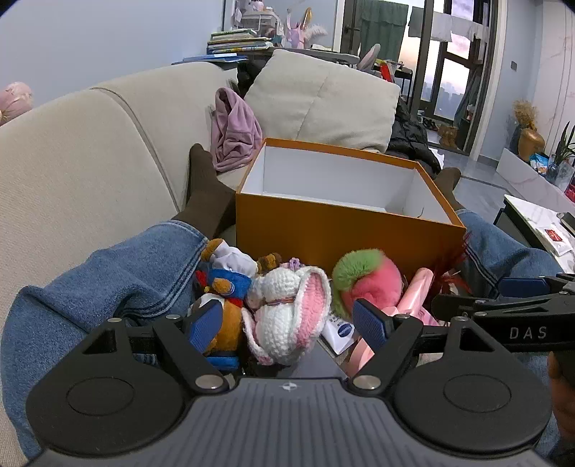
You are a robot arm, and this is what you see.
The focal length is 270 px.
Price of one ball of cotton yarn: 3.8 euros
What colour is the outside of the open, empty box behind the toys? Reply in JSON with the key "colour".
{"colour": "brown"}

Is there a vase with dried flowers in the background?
Yes, there is.

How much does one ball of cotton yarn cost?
One ball of cotton yarn costs 3.8 euros.

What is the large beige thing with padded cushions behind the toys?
It is a sofa.

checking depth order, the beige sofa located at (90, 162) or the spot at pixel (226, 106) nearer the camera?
The beige sofa located at (90, 162).

